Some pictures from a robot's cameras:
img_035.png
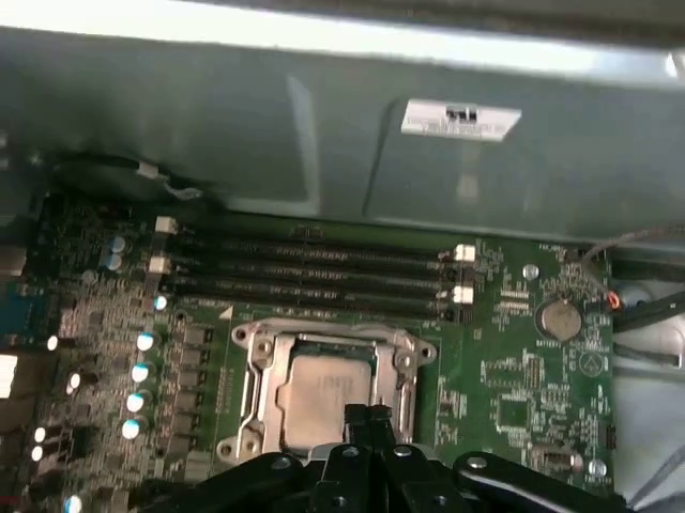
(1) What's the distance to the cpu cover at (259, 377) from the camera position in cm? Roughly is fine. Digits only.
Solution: 21
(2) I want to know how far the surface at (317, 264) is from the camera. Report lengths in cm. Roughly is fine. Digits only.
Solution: 22
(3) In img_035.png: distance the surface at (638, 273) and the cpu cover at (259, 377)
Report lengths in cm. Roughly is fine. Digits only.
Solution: 22
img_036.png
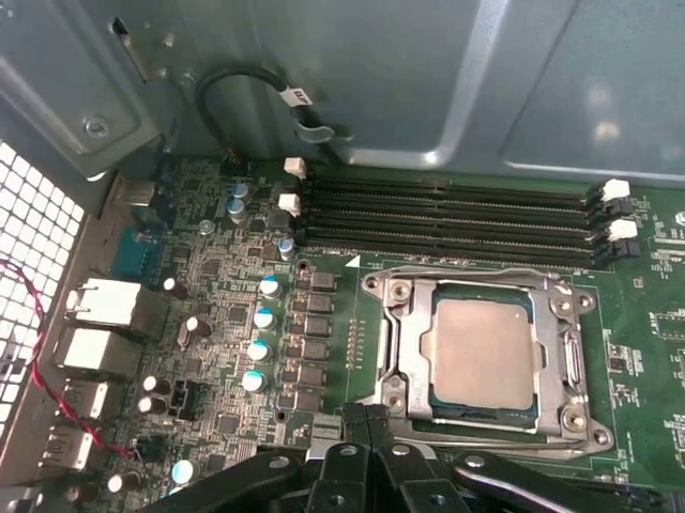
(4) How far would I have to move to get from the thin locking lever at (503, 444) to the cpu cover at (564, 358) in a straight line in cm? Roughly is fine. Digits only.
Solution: 4
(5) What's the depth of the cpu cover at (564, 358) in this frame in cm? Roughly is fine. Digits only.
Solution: 17
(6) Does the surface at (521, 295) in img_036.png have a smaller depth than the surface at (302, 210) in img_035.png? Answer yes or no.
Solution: Yes.
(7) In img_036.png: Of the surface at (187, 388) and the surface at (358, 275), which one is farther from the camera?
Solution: surface at (358, 275)
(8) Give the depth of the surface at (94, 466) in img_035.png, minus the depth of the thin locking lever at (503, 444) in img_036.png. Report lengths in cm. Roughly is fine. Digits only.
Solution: 4
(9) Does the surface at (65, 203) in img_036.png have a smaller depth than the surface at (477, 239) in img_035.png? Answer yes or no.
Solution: Yes.
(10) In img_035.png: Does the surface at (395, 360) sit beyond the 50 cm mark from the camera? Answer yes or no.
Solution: No.
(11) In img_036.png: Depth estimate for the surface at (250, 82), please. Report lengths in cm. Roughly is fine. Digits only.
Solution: 17
